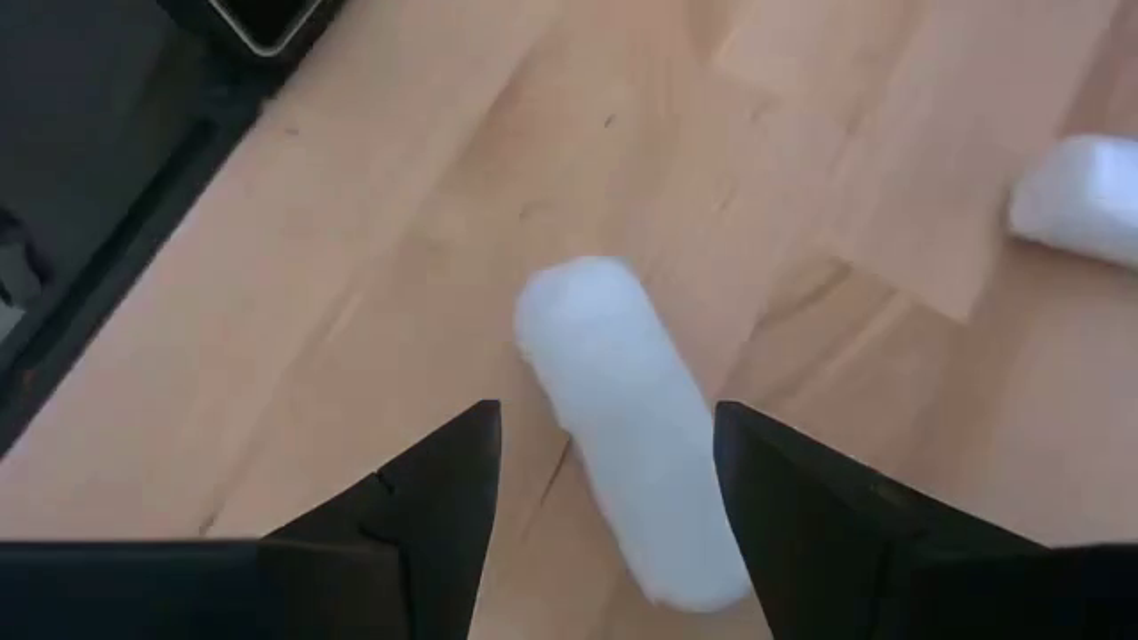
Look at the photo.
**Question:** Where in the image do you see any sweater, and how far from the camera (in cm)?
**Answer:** I can't find the sweater in this picture.

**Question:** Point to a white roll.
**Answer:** (632, 427)

